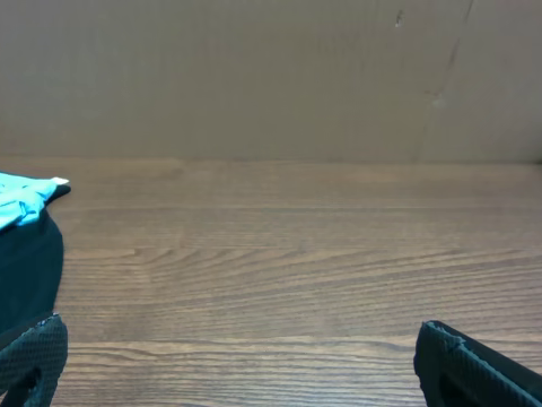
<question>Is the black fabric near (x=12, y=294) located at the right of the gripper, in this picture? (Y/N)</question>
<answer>N</answer>
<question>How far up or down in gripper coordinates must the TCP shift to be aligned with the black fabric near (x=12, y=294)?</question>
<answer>down by 0.142 m</answer>
